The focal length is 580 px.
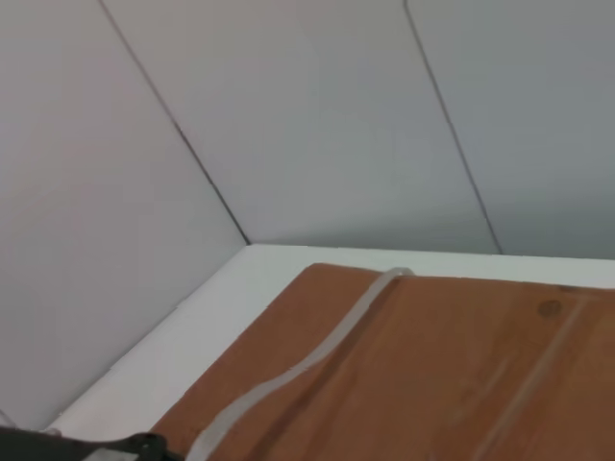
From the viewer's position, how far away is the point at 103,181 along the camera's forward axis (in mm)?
844

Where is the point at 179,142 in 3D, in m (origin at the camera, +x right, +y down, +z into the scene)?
(-0.209, -0.139, 0.904)

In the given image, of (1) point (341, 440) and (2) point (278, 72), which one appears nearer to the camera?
(1) point (341, 440)

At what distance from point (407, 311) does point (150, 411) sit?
47.6 cm

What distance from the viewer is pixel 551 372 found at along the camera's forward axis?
26.4 cm

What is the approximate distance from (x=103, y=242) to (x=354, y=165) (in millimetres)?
394

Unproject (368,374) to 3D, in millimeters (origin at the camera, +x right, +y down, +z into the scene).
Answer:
(30, 80, 326)

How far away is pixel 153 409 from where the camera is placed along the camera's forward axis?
71.7cm

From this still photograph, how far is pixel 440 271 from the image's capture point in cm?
61.4

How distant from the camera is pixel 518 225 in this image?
61.5cm

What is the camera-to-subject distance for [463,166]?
2.021ft

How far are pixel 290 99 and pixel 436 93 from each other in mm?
205

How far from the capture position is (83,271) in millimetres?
839

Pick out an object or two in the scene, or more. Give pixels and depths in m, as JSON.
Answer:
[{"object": "strap", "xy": [332, 341], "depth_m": 0.369}, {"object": "box", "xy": [461, 384], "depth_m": 0.285}]

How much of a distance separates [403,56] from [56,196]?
20.26 inches

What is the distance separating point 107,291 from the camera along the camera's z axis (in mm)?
862

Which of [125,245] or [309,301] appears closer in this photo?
[309,301]

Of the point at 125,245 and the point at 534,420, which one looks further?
the point at 125,245
